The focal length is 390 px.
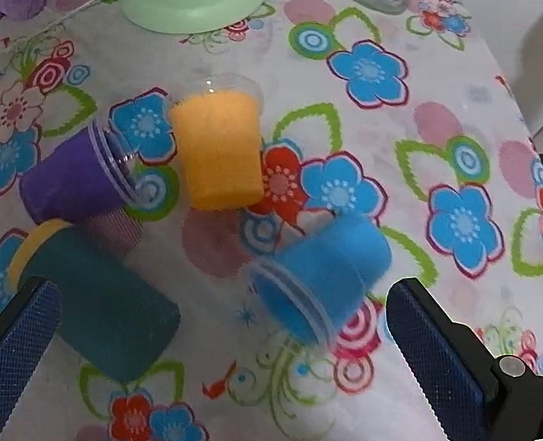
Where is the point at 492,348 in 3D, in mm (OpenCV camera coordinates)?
(180, 108, 272)

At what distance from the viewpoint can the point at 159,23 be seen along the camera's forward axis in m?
0.367

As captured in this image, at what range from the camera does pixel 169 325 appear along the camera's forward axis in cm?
23.4

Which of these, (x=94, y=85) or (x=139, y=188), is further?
(x=94, y=85)

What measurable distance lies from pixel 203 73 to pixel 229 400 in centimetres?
28.5

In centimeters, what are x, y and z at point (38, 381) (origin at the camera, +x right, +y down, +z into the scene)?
(-16.7, 12.7, 23.9)

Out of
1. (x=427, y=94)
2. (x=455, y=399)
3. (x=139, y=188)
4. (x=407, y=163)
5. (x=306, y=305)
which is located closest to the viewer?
(x=455, y=399)

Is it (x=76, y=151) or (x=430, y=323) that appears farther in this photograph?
(x=76, y=151)

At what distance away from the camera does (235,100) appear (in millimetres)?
262

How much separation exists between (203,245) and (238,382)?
104 mm

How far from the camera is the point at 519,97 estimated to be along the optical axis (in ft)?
2.624

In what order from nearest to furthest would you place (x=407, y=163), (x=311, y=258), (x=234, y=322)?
(x=311, y=258) → (x=234, y=322) → (x=407, y=163)

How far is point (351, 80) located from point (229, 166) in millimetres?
177

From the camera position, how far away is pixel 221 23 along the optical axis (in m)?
0.376

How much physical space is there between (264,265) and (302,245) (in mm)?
31

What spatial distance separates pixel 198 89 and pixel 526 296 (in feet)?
1.158

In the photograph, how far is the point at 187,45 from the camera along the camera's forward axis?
0.366 meters

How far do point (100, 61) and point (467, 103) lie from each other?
385 millimetres

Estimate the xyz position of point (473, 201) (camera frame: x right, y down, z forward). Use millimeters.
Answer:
(181, -12, 319)

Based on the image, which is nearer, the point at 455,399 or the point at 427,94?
the point at 455,399

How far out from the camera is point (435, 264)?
295 mm

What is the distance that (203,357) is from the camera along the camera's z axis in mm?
260

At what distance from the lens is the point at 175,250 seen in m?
0.287
